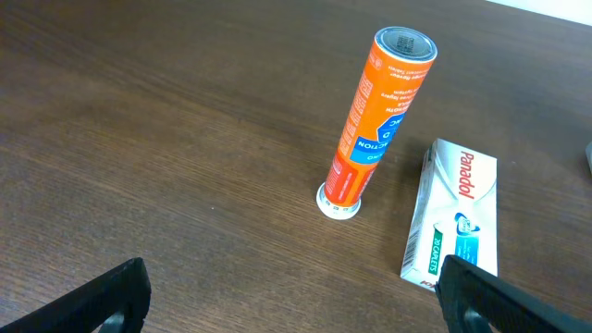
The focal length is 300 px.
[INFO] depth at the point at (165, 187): 9.1in
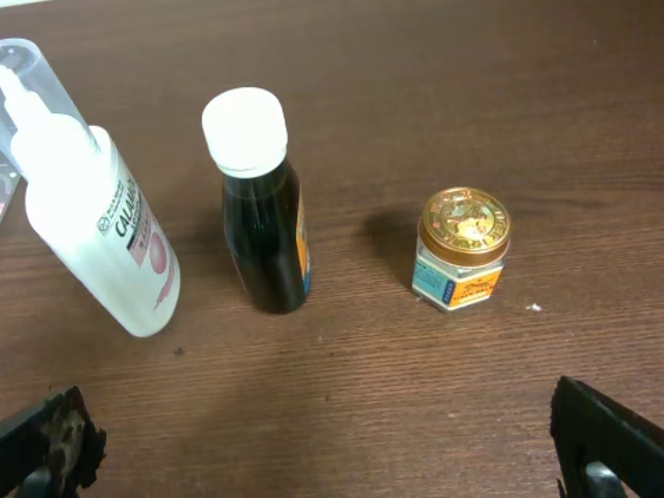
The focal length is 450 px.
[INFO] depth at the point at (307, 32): 16.5in
